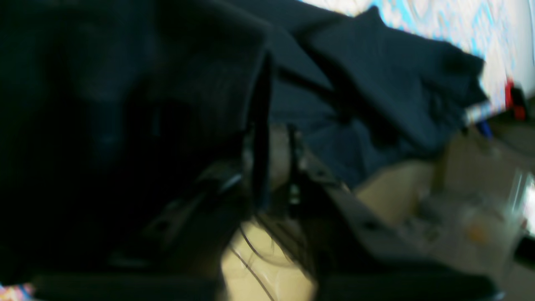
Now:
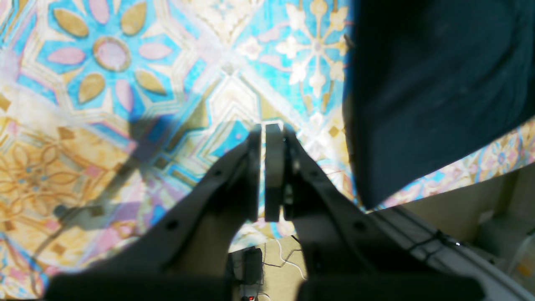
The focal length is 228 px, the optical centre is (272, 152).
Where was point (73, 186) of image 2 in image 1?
out of view
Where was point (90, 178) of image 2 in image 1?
out of view
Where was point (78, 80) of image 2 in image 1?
out of view
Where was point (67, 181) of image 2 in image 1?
out of view
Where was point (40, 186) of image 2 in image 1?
out of view
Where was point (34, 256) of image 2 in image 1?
out of view
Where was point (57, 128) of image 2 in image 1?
out of view
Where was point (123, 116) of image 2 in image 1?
out of view
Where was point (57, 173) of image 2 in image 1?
out of view
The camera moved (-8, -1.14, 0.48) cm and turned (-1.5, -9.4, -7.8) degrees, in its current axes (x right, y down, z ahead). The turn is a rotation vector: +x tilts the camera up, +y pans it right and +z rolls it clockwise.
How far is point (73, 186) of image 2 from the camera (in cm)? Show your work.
Same point in image 1: out of view, so can't triangulate
Depth: about 13.3 cm
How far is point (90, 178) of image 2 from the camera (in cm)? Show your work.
Same point in image 1: out of view, so can't triangulate
Depth: about 13.5 cm
